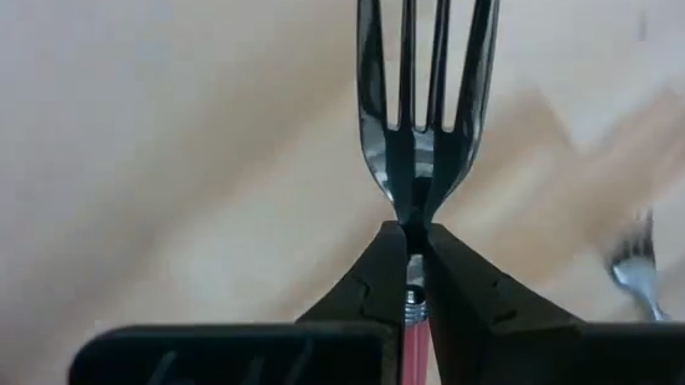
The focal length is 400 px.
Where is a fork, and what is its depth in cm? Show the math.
Pixel: (632, 259)
Opposite edges: (610, 273), (656, 265)
Span in pixels = sqrt((656 - 610)**2 + (273 - 265)**2) = 47 px
Real span ~ 2.5 cm
Depth = focal length * real span / span in pixels = 400 * 2.5 / 47 = 21.3 cm
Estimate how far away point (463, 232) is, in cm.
18.7
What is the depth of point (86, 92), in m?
0.154
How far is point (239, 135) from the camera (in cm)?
16.4
